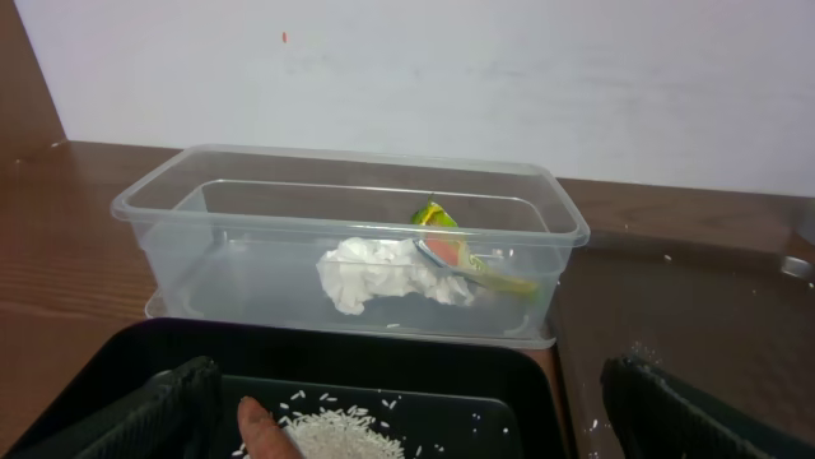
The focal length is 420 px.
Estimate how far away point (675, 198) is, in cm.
57.6
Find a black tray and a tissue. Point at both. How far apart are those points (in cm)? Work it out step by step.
Black tray: at (474, 393), depth ≈ 28.0 cm
Tissue: at (372, 268), depth ≈ 29.8 cm
Offset across the image ≈ 10.9 cm
Depth offset = 29.8 - 28.0 = 1.8 cm
Straight-line distance = sqrt(offset across the image^2 + depth offset^2) = sqrt(10.9^2 + 1.8^2) = 11.0 cm
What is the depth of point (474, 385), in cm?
27.7
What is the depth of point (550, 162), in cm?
61.3
